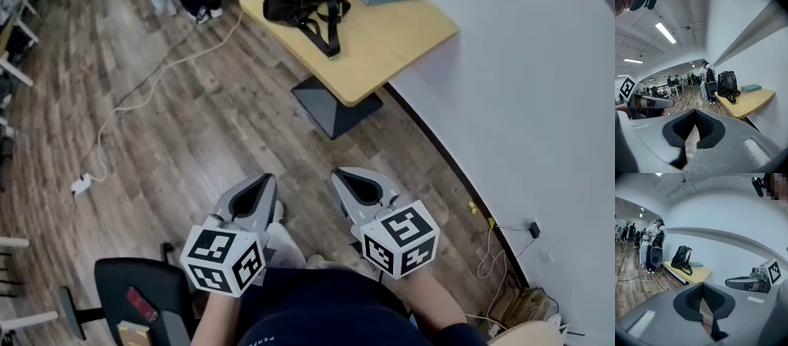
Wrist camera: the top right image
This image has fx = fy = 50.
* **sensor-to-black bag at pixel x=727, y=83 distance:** 54 cm
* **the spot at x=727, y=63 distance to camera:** 116 cm
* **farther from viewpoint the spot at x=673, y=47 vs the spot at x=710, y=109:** The spot at x=673, y=47
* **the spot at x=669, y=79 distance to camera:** 300 cm
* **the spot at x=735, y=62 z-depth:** 90 cm
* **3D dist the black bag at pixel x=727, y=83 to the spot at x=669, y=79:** 349 cm
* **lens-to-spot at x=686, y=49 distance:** 242 cm
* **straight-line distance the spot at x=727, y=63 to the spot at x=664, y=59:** 340 cm
